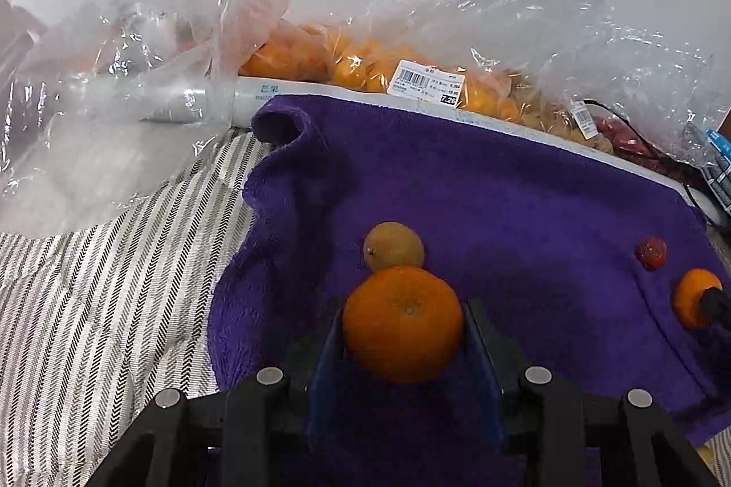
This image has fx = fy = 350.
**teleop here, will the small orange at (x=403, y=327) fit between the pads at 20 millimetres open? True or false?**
false

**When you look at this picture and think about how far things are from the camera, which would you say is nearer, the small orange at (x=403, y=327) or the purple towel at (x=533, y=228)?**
the small orange

